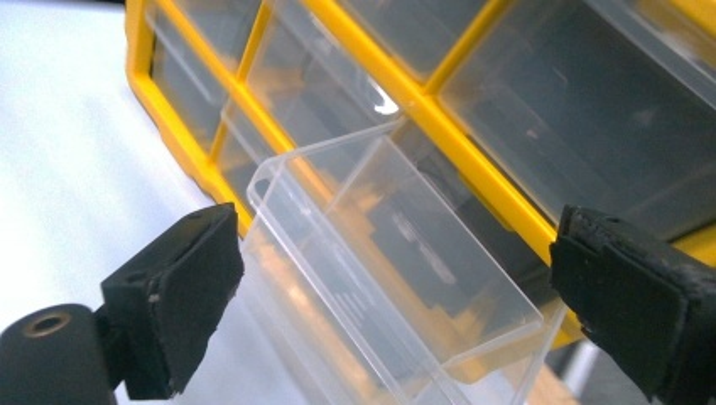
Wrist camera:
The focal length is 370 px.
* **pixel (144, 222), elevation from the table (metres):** 0.000
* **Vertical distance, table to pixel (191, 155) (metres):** 0.023
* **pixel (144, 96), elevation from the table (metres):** 0.018
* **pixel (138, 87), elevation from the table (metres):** 0.020
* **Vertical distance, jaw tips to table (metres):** 0.216
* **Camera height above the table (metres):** 0.289
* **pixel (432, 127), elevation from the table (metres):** 0.208
